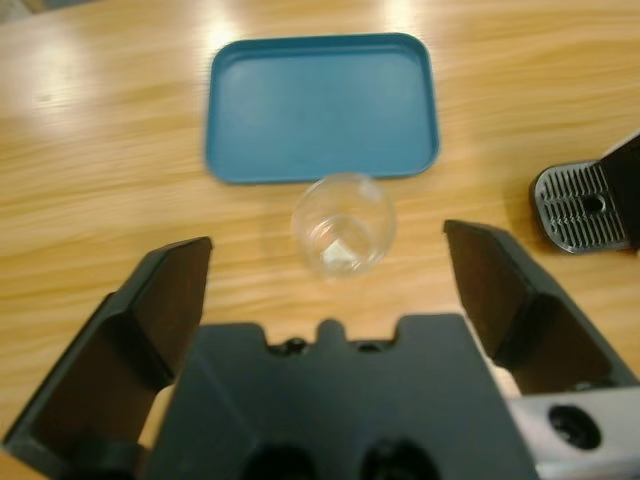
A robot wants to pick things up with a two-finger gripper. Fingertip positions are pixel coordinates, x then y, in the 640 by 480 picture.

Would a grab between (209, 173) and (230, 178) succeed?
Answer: No

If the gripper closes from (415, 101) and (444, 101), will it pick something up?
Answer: Yes

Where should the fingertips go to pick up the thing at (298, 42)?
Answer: [[307, 66], [316, 26]]

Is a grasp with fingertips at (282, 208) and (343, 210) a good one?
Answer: No

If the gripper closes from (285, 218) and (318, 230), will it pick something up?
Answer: Yes

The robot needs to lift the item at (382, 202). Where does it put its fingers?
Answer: [[328, 170], [352, 223]]

